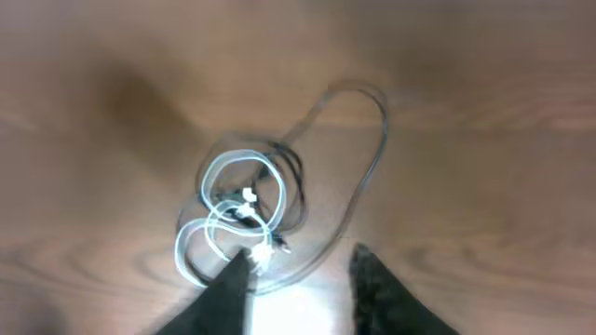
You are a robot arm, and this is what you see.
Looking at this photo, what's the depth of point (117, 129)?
Roughly 484 mm

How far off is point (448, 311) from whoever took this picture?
Roughly 441 mm

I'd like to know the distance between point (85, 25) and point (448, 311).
Roughly 732 mm

